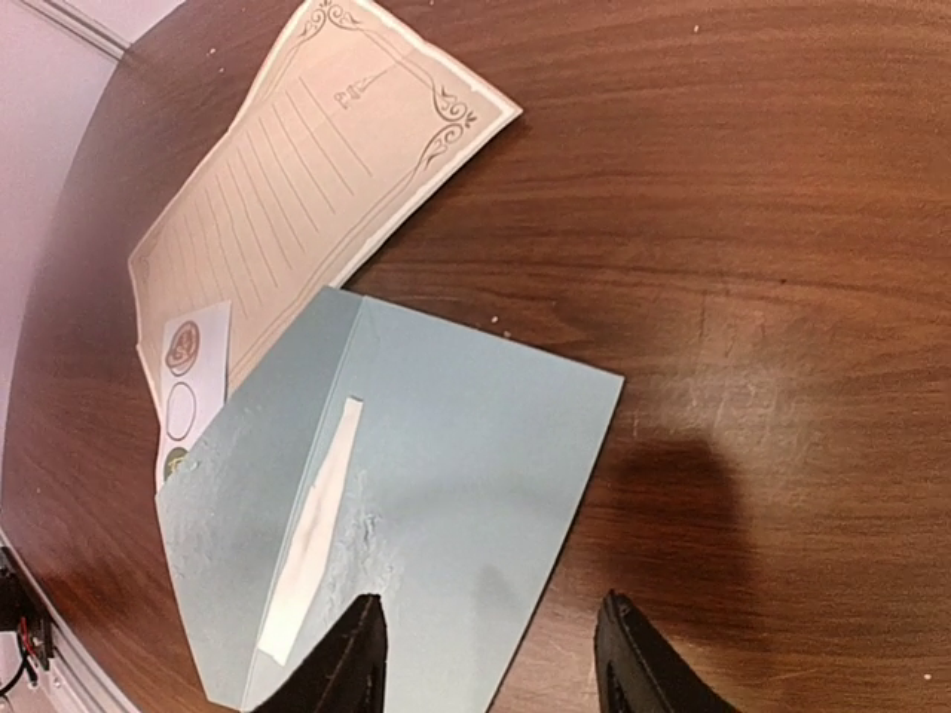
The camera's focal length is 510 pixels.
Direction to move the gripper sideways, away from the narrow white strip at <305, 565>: right.
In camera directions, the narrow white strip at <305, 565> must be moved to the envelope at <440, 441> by 0.059m right, 0.057m up and 0.013m back.
